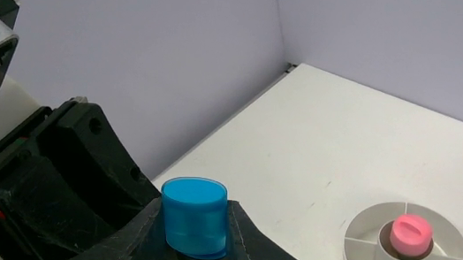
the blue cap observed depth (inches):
5.2
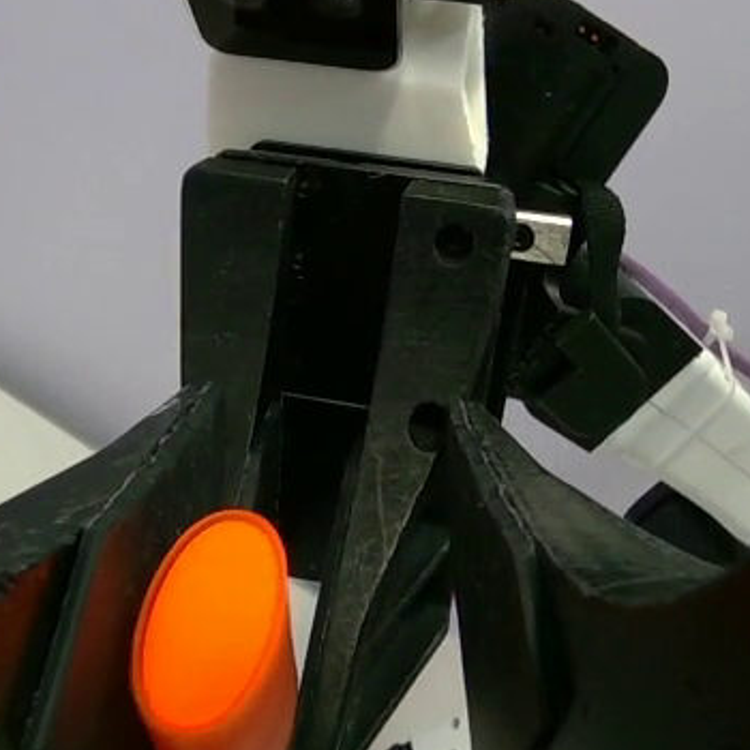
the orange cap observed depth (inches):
3.4
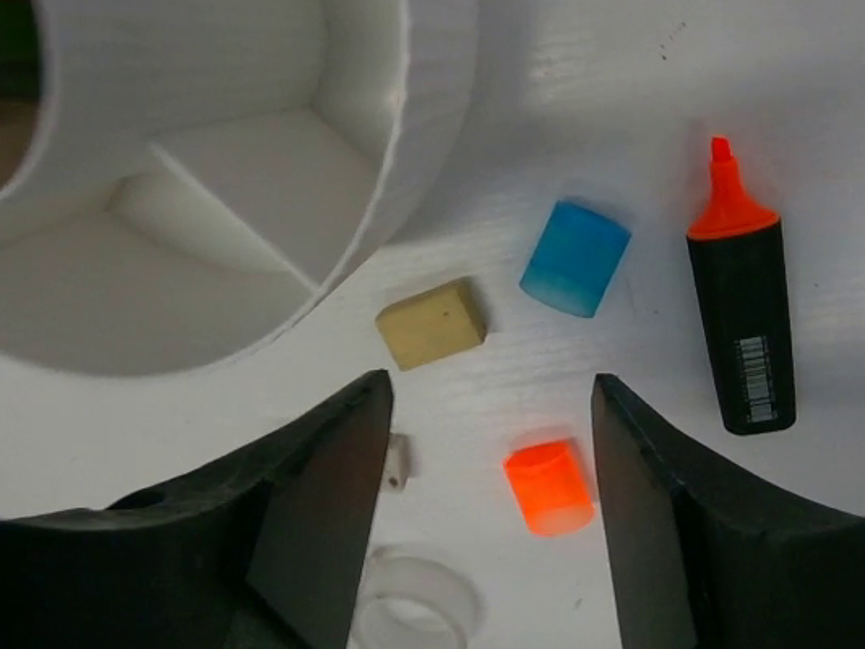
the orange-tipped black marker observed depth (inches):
7.4
